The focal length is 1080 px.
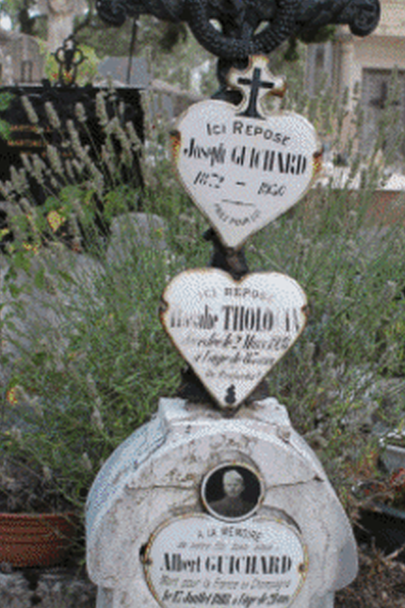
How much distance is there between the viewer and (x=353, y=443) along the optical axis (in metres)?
3.66

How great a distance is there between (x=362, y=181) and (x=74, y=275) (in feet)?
3.70

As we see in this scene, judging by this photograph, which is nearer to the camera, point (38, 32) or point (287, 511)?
point (287, 511)

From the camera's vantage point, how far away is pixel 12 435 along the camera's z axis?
3.67m

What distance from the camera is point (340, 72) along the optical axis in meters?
12.9

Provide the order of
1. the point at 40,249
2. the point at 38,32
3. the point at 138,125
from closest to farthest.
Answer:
the point at 40,249 < the point at 138,125 < the point at 38,32

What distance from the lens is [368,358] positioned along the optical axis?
377 cm

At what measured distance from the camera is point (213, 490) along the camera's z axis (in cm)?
220

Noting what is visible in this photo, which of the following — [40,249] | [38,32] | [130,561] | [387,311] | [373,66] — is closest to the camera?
[130,561]

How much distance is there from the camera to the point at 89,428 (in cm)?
342

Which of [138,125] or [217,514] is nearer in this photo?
[217,514]

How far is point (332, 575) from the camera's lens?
89.9 inches

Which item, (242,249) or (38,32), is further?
(38,32)

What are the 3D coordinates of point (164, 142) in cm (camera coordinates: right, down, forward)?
(-14, -60, 406)

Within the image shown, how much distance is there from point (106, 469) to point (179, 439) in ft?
0.78

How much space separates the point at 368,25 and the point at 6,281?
72.4 inches

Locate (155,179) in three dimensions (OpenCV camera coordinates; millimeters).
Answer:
(-164, -439, 3903)

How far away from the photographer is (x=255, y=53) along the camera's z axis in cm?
234

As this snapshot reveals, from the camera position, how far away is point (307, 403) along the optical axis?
3.43 m

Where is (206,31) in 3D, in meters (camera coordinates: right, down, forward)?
(0.01, -0.58, 2.34)

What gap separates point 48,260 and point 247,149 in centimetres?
188

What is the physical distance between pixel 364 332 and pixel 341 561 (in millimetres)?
1383

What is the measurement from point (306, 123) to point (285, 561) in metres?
0.93
